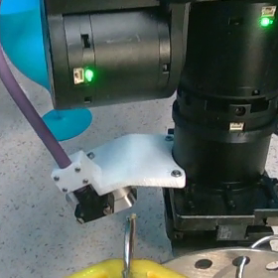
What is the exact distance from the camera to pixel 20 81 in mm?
608

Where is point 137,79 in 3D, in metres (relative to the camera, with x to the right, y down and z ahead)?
(-0.001, -0.026, 0.173)

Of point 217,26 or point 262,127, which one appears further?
point 262,127

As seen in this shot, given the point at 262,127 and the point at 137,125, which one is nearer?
the point at 262,127

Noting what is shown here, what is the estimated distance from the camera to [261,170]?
0.749ft

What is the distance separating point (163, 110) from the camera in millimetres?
488

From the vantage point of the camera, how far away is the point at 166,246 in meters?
0.336

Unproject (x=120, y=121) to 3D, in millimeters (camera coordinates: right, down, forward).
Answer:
(-23, -22, 486)

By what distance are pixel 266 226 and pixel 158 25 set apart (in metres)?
0.128

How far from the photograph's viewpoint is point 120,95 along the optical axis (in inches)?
6.97

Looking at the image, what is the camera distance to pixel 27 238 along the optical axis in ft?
1.196

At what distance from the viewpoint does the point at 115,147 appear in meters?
0.248

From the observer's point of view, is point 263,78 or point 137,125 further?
point 137,125

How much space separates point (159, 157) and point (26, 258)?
187 mm

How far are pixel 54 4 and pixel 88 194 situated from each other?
0.370 ft

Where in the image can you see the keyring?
[129, 245]

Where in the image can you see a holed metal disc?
(256, 268)

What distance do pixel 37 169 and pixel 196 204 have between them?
0.270 m

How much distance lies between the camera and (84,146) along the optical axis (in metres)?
0.457
